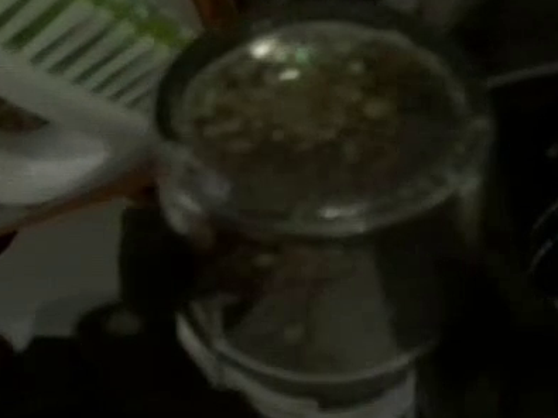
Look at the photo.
How far is the bottle at x=322, y=133 located from point x=19, y=206, in cm? 15.6
What's the depth of point x=307, y=415 in this frame, in cm? 15.4
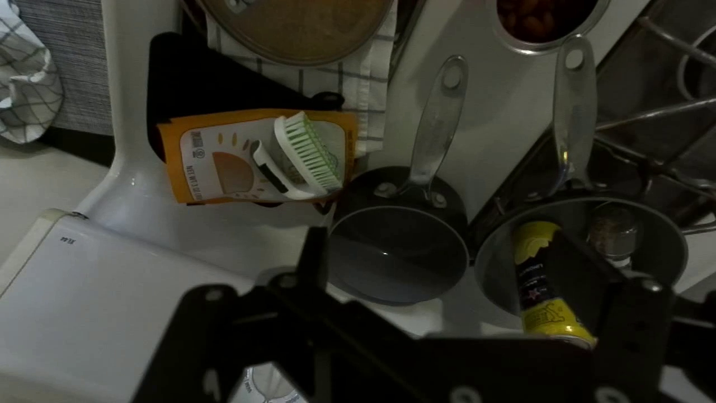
How far is the pouch at x=227, y=163 located from point x=101, y=28, in cm? 40.0
What's the depth of the brush at x=311, y=153 in this frame, in cm? 40.2
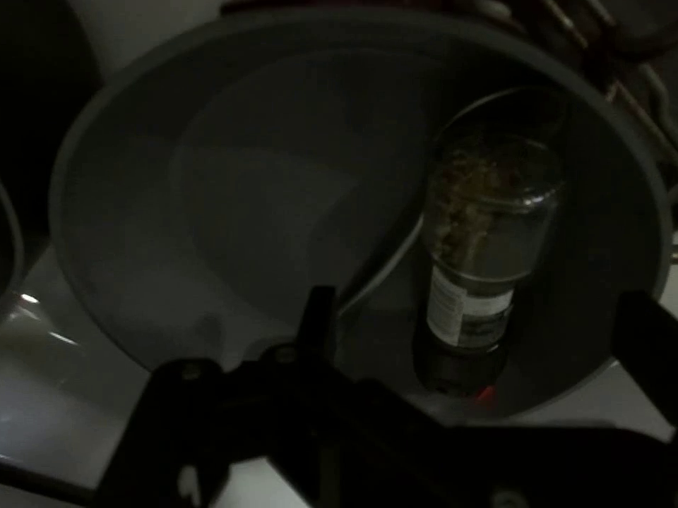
How far is point x=66, y=391 located from point x=665, y=425, in cm? 36.4
What's the depth of point x=66, y=391 in this frame, in cm? 29.9
